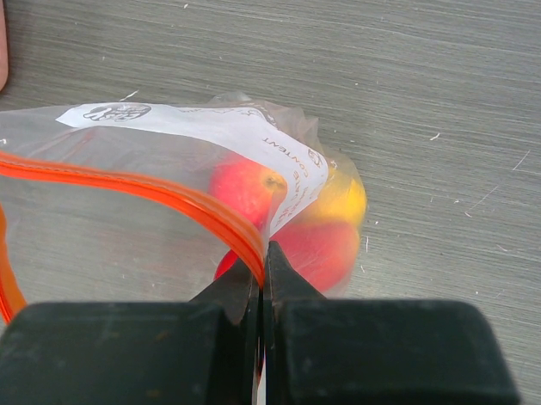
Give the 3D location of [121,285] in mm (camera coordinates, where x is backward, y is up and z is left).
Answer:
(-361, -89, 161)

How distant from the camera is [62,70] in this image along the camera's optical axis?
1.263ft

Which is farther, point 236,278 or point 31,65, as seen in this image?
point 31,65

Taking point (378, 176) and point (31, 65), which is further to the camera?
point (31, 65)

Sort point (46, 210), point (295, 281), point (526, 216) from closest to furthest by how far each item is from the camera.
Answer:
1. point (295, 281)
2. point (526, 216)
3. point (46, 210)

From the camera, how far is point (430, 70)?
366 mm

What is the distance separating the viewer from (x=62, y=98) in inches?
15.04

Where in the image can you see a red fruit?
(247, 190)

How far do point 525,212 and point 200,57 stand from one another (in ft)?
1.26

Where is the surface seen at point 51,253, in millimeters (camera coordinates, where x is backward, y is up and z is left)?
(-367, -56, 242)

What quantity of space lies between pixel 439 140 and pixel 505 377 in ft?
1.23

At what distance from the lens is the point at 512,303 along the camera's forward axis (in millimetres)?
342

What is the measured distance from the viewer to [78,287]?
362 millimetres

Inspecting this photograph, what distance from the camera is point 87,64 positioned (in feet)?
1.26

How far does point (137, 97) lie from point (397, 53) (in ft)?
0.96

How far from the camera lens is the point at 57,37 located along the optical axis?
389 millimetres

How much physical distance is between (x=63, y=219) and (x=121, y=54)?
0.20 m

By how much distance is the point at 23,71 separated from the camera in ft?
1.27
